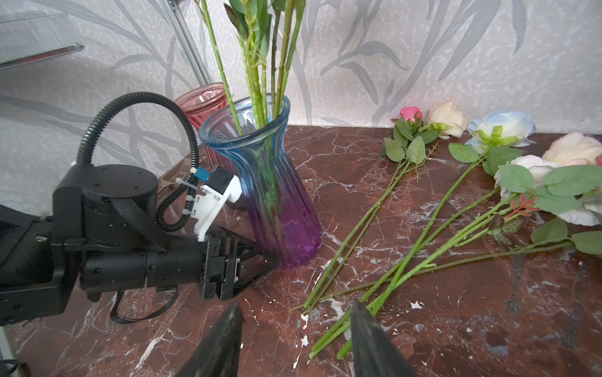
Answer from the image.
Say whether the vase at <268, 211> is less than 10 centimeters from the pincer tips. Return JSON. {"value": false}
